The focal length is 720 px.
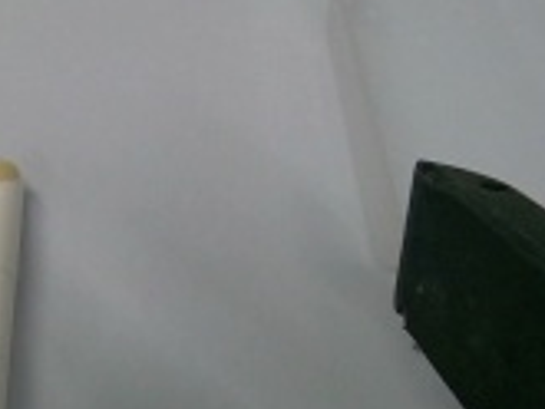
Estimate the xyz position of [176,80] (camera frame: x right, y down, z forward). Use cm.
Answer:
(-2.5, -3.2, 18.3)

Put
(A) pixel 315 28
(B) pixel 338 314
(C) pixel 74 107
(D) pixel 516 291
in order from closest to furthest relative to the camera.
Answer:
(D) pixel 516 291
(B) pixel 338 314
(C) pixel 74 107
(A) pixel 315 28

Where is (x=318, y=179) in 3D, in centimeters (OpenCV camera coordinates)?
(1.0, -0.6, 17.0)

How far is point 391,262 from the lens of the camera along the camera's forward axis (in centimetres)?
16.0

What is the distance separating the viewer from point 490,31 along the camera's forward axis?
200 mm

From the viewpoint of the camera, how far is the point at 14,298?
0.146 metres

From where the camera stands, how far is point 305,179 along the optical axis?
17.0 cm

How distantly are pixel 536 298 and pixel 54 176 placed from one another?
0.376ft

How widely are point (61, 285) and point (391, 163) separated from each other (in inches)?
3.14

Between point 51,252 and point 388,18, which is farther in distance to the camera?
point 388,18

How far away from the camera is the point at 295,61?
19.0 centimetres

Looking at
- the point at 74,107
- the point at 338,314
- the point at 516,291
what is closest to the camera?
the point at 516,291

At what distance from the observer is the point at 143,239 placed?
0.517 feet

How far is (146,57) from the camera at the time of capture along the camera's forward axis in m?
0.187

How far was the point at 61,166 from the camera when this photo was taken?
0.166 metres

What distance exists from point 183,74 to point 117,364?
0.079m

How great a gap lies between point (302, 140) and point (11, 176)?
0.069m

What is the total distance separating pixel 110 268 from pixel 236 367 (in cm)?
3.3

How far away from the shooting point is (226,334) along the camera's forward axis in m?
0.147

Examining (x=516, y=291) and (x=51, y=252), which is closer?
(x=516, y=291)

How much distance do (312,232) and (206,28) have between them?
0.068 meters

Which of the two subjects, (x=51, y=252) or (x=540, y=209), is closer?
(x=540, y=209)

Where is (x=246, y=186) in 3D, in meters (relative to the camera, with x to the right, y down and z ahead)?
(-0.006, -0.004, 0.168)
